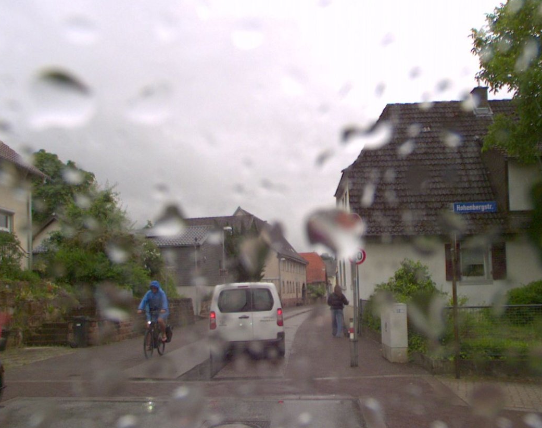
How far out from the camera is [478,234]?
16.9 m

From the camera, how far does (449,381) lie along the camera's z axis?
282 inches

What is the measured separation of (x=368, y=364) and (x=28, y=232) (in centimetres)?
1675

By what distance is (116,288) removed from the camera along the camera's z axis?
1926cm

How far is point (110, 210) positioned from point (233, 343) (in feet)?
59.0

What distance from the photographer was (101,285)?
20.4 metres

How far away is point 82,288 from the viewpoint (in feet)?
69.2

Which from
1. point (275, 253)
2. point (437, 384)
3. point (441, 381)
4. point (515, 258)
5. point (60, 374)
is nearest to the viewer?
point (437, 384)

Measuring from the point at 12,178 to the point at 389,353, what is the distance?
655 inches

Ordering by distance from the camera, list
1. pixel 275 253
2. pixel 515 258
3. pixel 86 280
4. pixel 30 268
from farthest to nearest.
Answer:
pixel 275 253
pixel 86 280
pixel 30 268
pixel 515 258

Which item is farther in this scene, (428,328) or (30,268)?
(30,268)

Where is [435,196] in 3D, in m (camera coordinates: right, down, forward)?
(6.09, -0.59, 18.85)

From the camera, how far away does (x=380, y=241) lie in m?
17.6

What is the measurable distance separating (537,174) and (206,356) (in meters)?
13.7

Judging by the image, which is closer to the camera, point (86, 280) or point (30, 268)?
point (30, 268)

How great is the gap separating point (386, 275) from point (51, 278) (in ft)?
43.5

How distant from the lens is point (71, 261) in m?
20.8

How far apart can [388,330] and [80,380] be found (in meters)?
5.61

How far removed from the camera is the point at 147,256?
78.3ft

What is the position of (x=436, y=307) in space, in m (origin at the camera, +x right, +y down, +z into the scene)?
(2.78, 1.56, 8.31)

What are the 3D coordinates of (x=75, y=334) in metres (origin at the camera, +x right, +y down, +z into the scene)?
(-5.88, 3.62, 14.94)

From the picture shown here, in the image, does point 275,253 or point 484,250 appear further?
point 275,253

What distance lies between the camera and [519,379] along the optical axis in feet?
23.5
